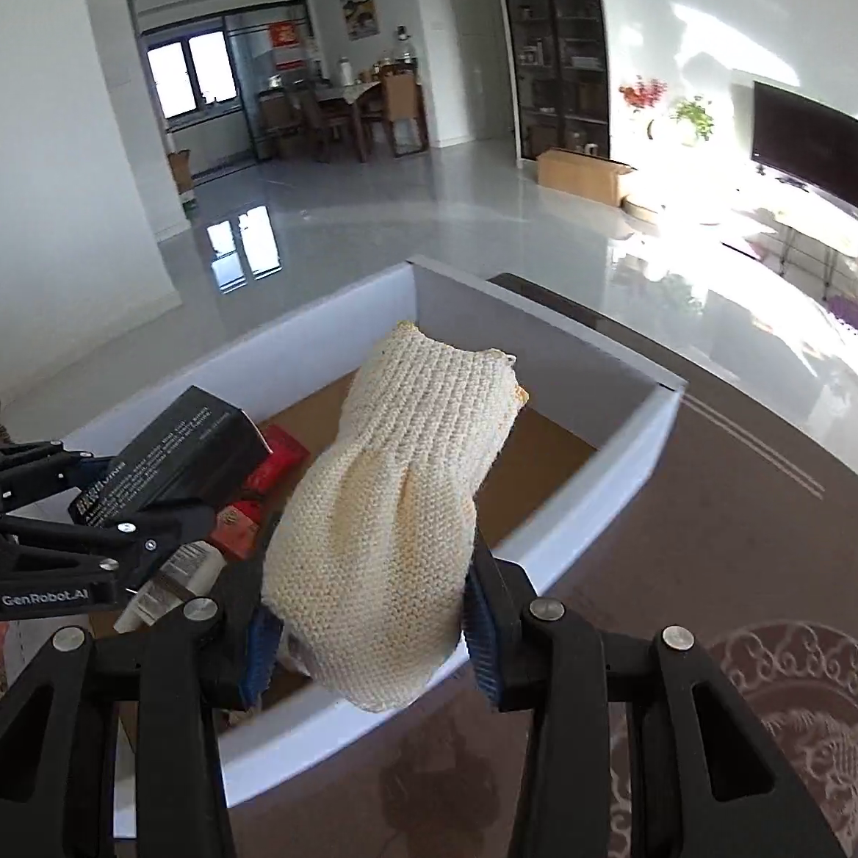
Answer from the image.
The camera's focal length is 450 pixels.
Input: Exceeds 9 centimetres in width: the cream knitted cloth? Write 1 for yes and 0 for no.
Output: 0
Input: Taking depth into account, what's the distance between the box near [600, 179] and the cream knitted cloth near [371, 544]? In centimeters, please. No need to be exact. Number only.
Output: 280
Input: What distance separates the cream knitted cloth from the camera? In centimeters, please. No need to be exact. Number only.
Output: 10
